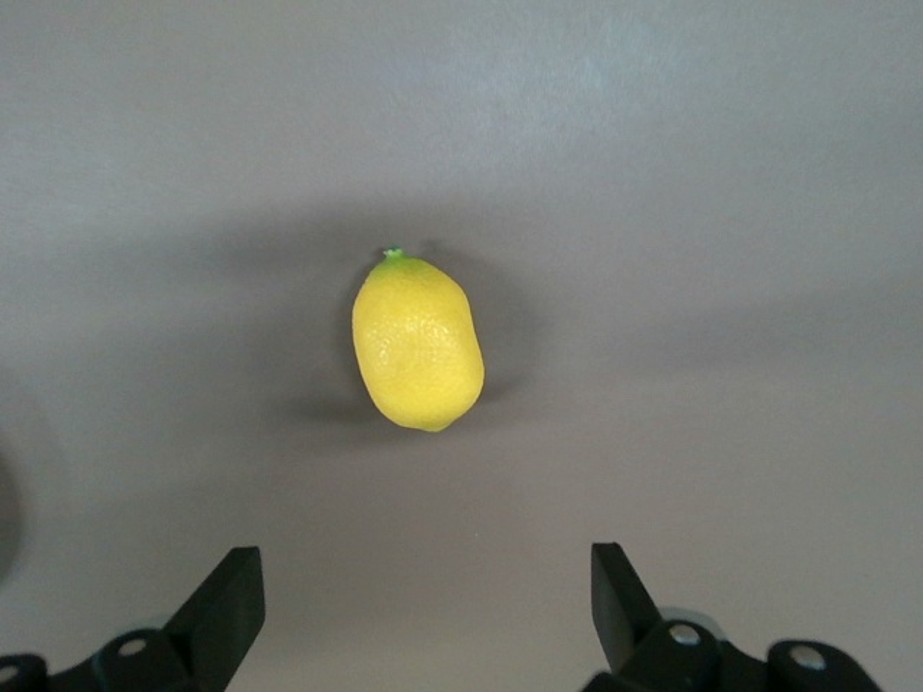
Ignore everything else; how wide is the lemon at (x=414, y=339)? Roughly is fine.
56mm
